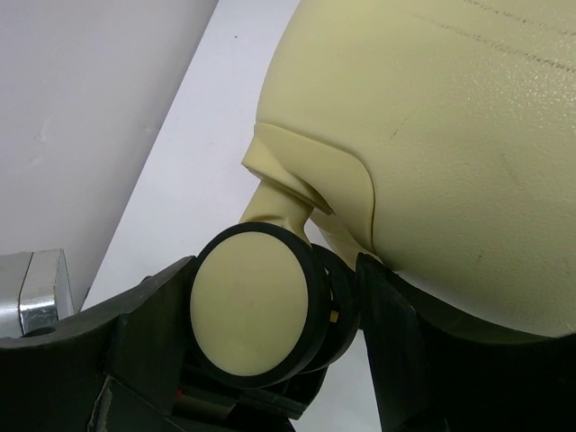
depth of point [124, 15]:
517 millimetres
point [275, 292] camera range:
119 millimetres
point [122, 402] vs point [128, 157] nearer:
point [122, 402]
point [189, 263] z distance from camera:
139 millimetres
